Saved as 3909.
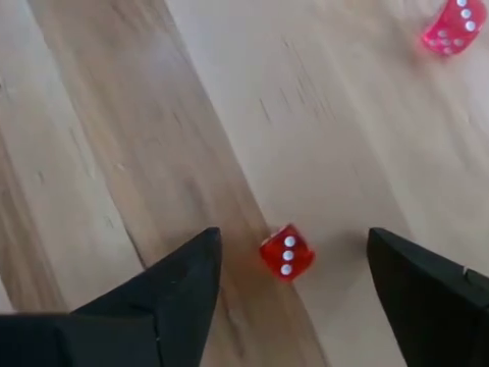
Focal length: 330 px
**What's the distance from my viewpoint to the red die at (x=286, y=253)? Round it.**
roughly 4 inches

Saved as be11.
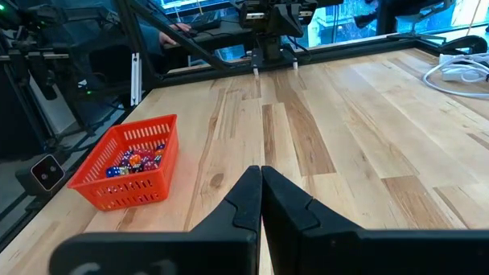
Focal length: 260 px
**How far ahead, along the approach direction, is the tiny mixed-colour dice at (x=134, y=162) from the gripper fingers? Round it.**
roughly 10 inches

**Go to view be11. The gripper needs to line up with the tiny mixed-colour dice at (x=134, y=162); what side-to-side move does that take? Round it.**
left 7 inches

